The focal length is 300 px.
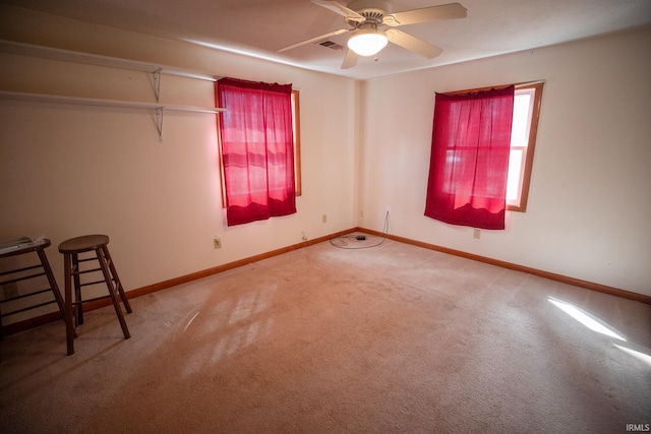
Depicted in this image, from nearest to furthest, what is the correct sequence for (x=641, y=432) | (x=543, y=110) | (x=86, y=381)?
(x=641, y=432), (x=86, y=381), (x=543, y=110)

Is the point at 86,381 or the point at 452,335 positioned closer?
the point at 86,381

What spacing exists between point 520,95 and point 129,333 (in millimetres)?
4399

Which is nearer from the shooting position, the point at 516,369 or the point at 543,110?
the point at 516,369

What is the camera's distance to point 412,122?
4152 millimetres

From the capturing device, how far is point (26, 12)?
2160mm

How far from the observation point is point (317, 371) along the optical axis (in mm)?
1926

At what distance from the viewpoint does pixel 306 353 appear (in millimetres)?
2098

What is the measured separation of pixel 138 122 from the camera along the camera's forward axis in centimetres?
272

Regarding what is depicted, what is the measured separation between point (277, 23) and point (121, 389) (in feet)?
9.07

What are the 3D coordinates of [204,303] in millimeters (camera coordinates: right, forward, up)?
(-1128, 2787, -809)

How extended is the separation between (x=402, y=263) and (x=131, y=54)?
350 centimetres

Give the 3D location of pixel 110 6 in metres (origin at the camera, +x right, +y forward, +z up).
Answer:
(-1.52, 2.10, 1.48)

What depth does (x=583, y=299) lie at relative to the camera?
9.27 feet

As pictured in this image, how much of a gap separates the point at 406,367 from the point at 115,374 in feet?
6.15

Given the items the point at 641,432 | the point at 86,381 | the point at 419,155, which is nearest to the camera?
the point at 641,432

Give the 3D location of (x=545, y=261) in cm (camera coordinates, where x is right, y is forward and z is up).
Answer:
(243, 328, -49)

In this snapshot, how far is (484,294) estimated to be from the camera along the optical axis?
2936 mm

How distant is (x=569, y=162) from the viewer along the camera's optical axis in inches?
118

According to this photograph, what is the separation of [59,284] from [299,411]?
231 centimetres

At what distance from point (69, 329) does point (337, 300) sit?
6.69 ft

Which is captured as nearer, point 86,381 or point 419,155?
point 86,381

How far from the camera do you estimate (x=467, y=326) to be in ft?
7.86
